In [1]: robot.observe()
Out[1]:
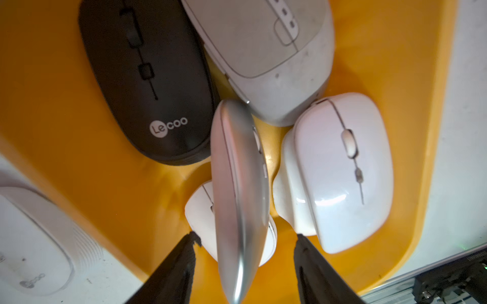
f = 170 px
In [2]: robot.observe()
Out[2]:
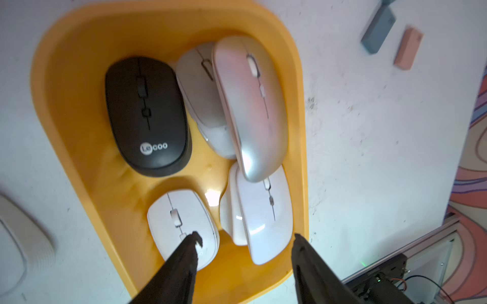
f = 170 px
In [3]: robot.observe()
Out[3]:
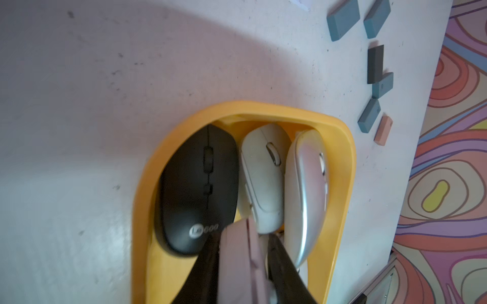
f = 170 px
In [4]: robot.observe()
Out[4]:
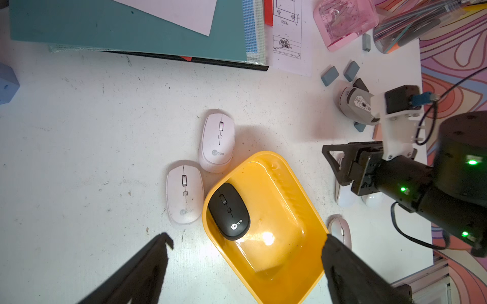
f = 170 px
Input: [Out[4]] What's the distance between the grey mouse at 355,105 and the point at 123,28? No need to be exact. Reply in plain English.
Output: Going straight from the grey mouse at 355,105 to the point at 123,28 covers 18 inches.
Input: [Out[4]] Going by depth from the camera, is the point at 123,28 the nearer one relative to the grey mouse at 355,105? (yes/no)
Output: yes
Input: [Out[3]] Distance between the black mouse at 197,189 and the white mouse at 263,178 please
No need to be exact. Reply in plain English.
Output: Straight-line distance, the black mouse at 197,189 to the white mouse at 263,178: 2 inches.
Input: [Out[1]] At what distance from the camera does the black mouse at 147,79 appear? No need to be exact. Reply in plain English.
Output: Judging by eye, the black mouse at 147,79 is 3 inches from the camera.
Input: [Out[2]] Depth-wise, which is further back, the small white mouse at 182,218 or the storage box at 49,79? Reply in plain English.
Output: Out of the small white mouse at 182,218 and the storage box at 49,79, the one further from the camera is the small white mouse.
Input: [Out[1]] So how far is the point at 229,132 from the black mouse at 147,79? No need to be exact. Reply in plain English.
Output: The distance from the point at 229,132 to the black mouse at 147,79 is 2 inches.
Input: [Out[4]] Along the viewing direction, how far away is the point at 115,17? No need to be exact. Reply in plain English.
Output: From where the picture was taken, the point at 115,17 is about 9 inches away.
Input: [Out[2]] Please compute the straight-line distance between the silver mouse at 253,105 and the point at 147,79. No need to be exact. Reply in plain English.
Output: The actual distance between the silver mouse at 253,105 and the point at 147,79 is close to 4 inches.
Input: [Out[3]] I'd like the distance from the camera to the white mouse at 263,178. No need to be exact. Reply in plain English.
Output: Relative to the camera, the white mouse at 263,178 sits at a depth of 5 inches.
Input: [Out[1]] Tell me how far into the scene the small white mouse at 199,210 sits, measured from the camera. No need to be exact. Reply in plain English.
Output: The distance from the camera to the small white mouse at 199,210 comes out to 5 inches.
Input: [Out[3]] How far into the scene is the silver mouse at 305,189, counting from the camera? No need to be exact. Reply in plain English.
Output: Looking through the camera, the silver mouse at 305,189 is about 5 inches away.
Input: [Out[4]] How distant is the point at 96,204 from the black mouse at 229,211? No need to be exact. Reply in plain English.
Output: The black mouse at 229,211 and the point at 96,204 are 8 inches apart.
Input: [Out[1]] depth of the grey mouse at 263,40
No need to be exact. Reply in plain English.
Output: The camera sees the grey mouse at 263,40 at a depth of 3 inches.
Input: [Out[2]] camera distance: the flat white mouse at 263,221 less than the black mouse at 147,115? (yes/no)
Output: no
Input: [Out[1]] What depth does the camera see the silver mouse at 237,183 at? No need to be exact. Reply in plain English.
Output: The estimated depth of the silver mouse at 237,183 from the camera is 3 inches.
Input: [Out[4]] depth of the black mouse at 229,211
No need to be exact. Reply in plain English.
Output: Measured from the camera, the black mouse at 229,211 is 12 inches away.
